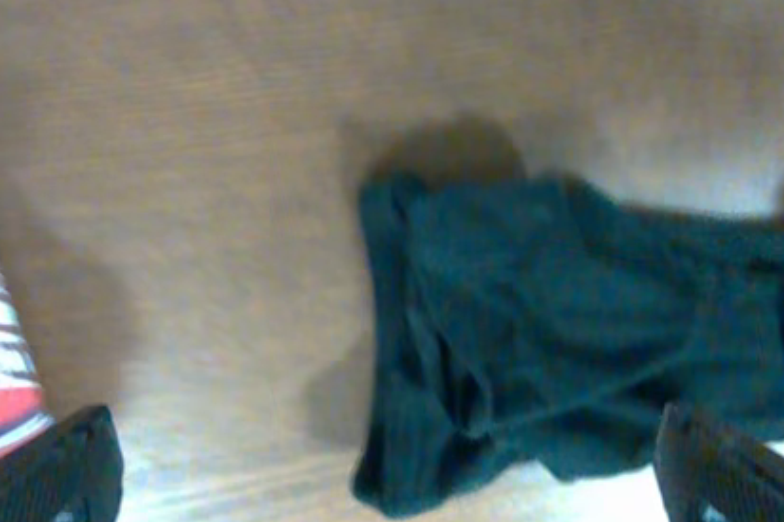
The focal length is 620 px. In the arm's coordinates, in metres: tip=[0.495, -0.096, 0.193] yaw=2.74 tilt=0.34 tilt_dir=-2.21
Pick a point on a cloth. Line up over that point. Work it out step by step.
Cloth: pixel (574, 312)
Where the gripper would land: (355, 234)
Gap right in the picture: about 0.099 m
Gap up in the picture: about -0.031 m
Picture right, in the arm's axes = (cos(yaw), sin(yaw)) = (cos(2.74), sin(2.74)) = (-0.920, 0.391)
Picture up, in the arm's axes = (-sin(yaw), cos(yaw)) = (-0.391, -0.920)
Move = gap right * picture right + gap up * picture up = 0.099 * (-0.920, 0.391) + (-0.031) * (-0.391, -0.920) = (-0.079, 0.067) m
New position = tip + move = (0.495, -0.096) + (-0.079, 0.067) = (0.416, -0.029) m
Distance to move = sqrt((-0.079)^2 + 0.067^2) = 0.104 m
Lined up before moving (within 0.02 m)? 0.104 >= 0.02, so no
